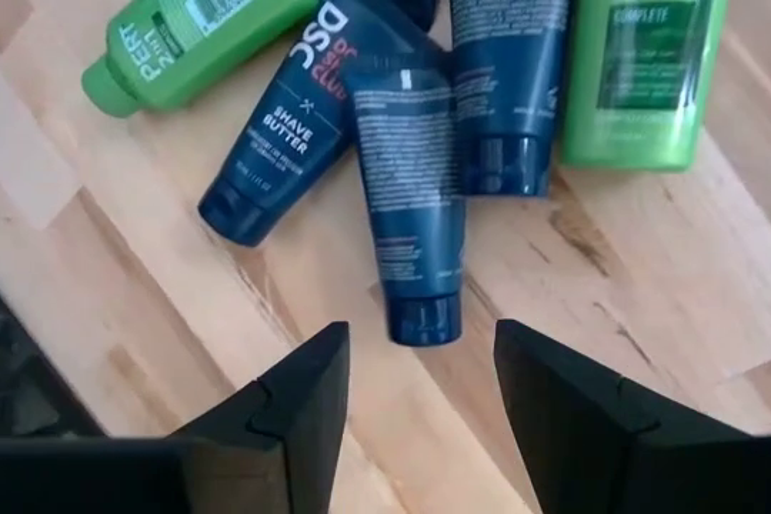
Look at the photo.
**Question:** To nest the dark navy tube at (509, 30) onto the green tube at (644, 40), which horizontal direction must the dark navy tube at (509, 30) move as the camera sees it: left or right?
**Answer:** Right.

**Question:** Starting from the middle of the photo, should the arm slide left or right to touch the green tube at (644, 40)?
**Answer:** Right.

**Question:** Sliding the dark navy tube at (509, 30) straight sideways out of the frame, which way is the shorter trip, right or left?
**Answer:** Right.

